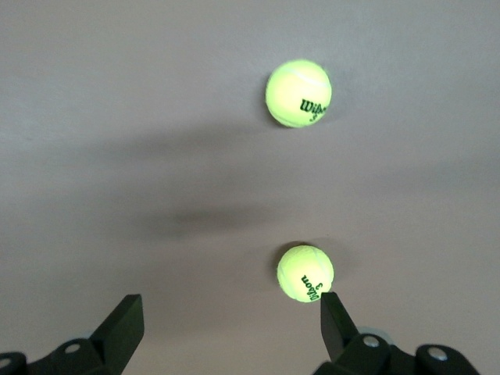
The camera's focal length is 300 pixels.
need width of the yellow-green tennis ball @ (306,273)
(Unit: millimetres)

67 mm

